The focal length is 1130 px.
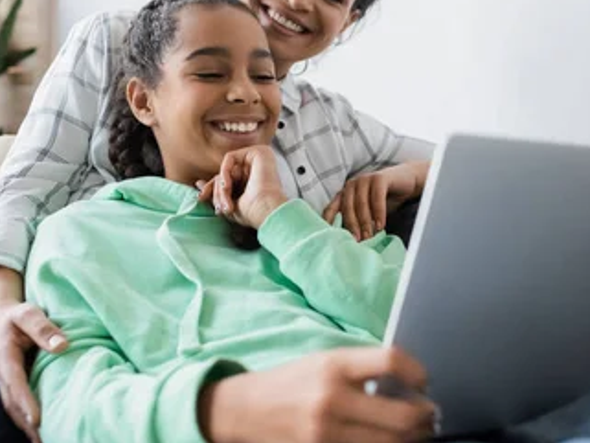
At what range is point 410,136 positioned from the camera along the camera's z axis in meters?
1.85

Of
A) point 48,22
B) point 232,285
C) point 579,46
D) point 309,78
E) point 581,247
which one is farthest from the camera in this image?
point 48,22

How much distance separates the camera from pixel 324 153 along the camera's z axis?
162 centimetres

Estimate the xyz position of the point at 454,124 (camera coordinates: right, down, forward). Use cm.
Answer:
(28, -17, 193)

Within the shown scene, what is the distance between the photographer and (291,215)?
113 cm

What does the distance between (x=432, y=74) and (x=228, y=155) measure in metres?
0.85

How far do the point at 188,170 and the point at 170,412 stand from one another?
20.0 inches

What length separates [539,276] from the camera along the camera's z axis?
859 mm

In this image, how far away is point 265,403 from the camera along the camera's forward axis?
81 centimetres

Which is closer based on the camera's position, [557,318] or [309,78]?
[557,318]

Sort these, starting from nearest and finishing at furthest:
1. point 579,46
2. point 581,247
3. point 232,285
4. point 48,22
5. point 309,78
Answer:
point 581,247
point 232,285
point 579,46
point 309,78
point 48,22

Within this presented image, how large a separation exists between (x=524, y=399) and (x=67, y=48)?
92 centimetres

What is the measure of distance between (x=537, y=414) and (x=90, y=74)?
2.76 feet

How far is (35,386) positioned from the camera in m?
1.08

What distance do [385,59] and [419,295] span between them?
4.24 ft

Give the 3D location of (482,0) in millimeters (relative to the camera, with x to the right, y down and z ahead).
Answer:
(314, -370, 1865)

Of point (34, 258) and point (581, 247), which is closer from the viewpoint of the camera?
point (581, 247)

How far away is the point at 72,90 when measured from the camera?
1.52m

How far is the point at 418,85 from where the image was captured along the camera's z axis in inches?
78.6

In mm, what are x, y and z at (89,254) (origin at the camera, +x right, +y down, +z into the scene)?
(-203, 32, 1139)

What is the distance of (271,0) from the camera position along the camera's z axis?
5.24ft

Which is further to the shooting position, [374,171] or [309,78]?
[309,78]
